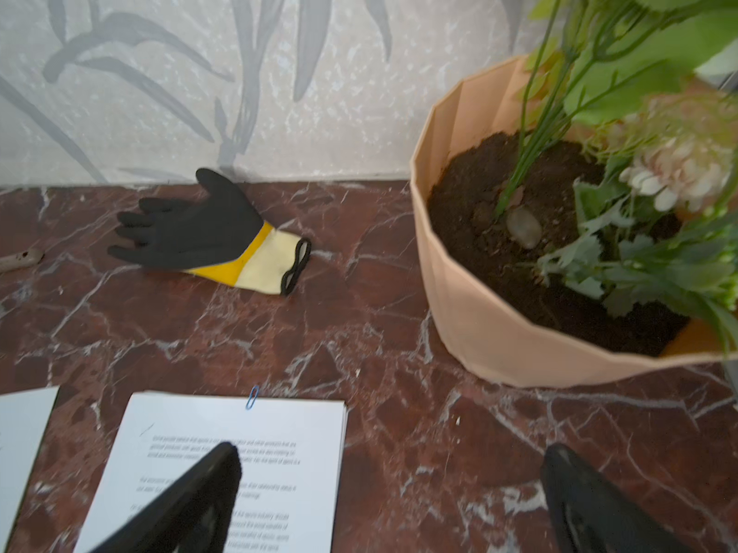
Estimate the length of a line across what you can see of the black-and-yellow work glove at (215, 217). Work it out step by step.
Real span ≈ 12.4 cm
Edges: (203, 276), (225, 176)
Apparent span = √((225 − 203)² + (276 − 176)²) = 102 px
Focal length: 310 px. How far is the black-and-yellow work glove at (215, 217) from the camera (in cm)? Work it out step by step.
Depth = focal length × real span ÷ apparent span = 310 × 12.4 ÷ 102 = 37.7 cm
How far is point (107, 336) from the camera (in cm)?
34.4
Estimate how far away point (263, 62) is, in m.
0.33
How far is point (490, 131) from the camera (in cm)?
23.8
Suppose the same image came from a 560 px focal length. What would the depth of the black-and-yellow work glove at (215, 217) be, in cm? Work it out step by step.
Depth = focal length × real span ÷ apparent span = 560 × 12.4 ÷ 102 = 68.1 cm
